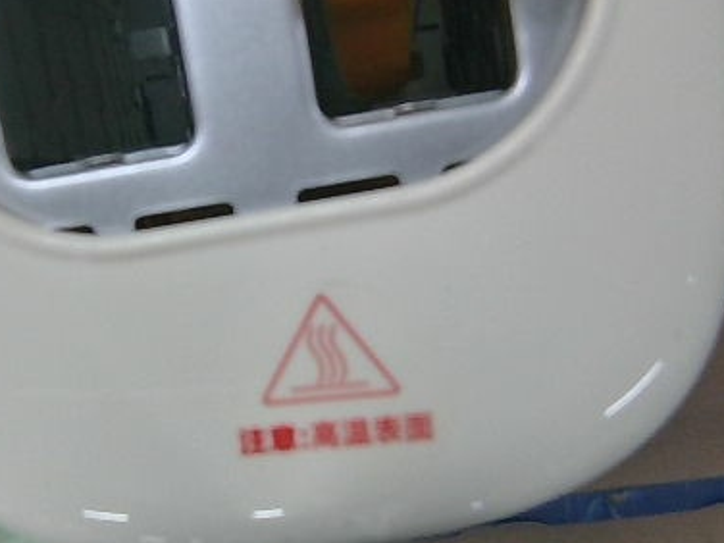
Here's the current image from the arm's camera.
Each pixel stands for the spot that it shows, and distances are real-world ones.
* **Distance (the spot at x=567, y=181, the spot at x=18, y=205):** 0.072 m.
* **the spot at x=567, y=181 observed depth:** 0.115 m.
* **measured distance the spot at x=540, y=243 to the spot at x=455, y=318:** 0.014 m.
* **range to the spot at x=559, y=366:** 0.118 m.
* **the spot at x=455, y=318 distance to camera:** 0.116 m.
